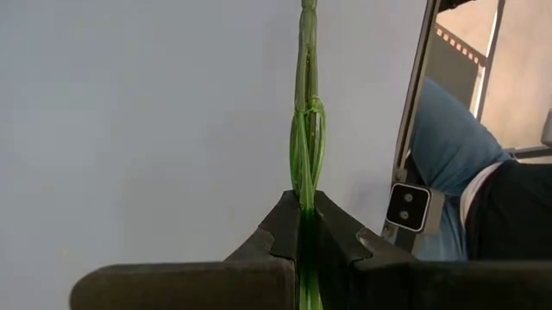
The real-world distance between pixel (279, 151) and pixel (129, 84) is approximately 5.0 inches.
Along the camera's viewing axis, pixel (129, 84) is 7.7 inches out.
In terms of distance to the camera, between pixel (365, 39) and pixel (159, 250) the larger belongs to pixel (365, 39).
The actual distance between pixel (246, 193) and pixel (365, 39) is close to 7.8 inches.
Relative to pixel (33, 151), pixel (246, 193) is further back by 2.6 inches.
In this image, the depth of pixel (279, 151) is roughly 9.9 inches.
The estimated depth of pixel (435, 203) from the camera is 10.9 inches.
